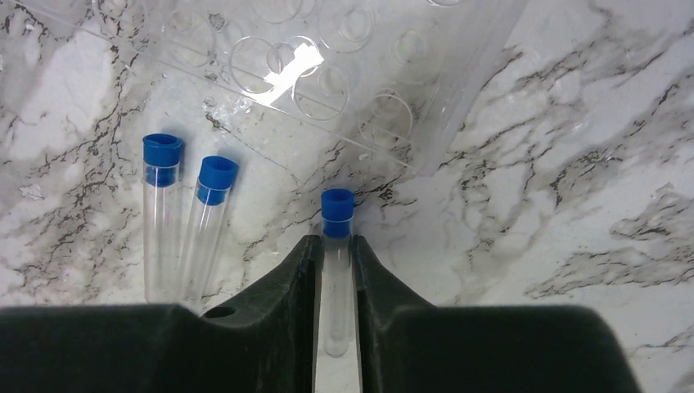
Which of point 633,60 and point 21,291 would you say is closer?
point 633,60

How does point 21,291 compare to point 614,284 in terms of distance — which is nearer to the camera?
point 614,284

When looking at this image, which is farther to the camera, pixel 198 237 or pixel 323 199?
pixel 198 237

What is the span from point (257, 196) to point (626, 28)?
139 mm

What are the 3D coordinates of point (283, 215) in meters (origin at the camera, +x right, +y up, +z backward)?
(-0.028, -0.007, -0.150)

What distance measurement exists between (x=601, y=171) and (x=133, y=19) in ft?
0.58

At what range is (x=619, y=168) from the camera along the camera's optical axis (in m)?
0.13

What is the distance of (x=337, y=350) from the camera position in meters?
0.18

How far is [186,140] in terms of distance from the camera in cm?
14.0

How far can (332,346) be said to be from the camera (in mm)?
178

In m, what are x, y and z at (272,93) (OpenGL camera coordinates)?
(-0.028, 0.038, -0.129)

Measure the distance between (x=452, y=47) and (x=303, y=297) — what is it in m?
0.09

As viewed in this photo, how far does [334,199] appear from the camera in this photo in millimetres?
135

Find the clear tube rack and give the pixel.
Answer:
(327, 65)

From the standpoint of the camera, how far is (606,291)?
0.15 m

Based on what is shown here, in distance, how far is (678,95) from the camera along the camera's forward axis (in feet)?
0.38

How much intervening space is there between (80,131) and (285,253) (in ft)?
0.32

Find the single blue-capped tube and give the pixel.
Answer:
(336, 205)

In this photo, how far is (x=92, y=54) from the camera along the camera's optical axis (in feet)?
0.43
